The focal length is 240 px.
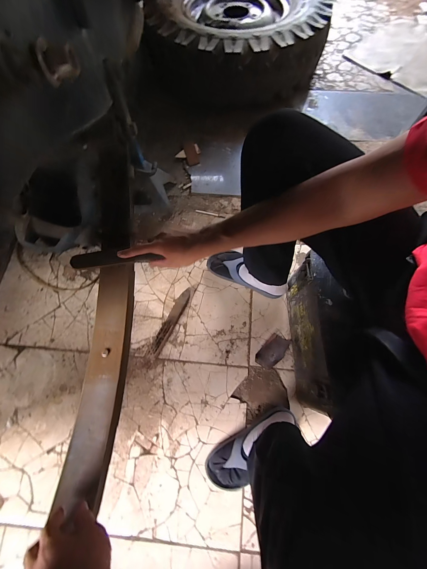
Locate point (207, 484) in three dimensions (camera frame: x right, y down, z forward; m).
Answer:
(-0.015, 0.481, 0.573)

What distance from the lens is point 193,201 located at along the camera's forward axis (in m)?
0.843

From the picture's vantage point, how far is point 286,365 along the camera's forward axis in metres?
0.658

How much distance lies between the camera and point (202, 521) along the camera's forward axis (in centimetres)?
54.5

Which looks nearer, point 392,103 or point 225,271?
point 225,271

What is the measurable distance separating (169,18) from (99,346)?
112.0cm

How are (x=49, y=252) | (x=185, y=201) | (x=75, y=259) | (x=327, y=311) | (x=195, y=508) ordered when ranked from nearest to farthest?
(x=75, y=259)
(x=327, y=311)
(x=195, y=508)
(x=49, y=252)
(x=185, y=201)

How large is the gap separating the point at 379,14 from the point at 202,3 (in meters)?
0.798

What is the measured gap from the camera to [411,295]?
0.317 m

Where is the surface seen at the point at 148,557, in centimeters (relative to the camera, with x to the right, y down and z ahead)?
(-14.3, 59.9, 52.2)

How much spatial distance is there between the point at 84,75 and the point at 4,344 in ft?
2.257

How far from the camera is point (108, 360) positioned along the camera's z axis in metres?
0.441

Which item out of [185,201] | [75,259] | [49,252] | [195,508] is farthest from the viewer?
[185,201]

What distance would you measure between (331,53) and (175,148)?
0.822 m

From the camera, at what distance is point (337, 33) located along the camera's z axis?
1.061 meters

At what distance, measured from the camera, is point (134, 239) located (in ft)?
2.644

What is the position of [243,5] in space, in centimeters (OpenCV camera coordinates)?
(11.7, -108.3, 92.3)

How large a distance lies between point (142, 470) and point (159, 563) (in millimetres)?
174

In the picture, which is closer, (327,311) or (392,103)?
(327,311)

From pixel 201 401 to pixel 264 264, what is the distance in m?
0.400

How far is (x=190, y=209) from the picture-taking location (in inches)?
33.01

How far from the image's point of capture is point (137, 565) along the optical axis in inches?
19.82

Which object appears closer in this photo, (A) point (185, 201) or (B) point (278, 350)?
(B) point (278, 350)
